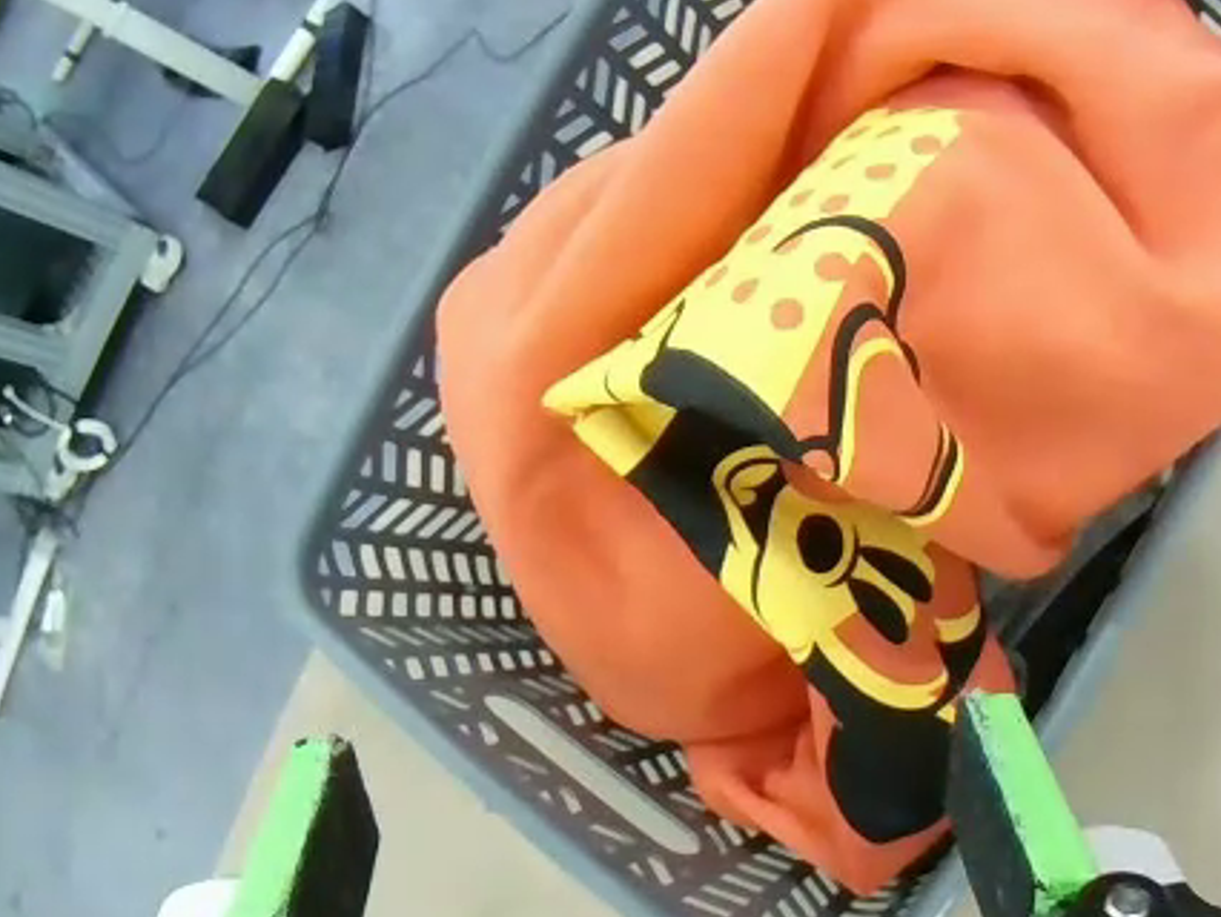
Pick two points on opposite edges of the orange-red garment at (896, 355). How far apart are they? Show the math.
Actual size ≈ 13.3 cm
Opposite edges: (652, 124), (1081, 529)
Size in the image = √((1081 − 652)² + (529 − 124)²) = 590 px
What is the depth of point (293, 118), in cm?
174.9
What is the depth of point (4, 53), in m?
2.479
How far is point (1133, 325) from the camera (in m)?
0.190
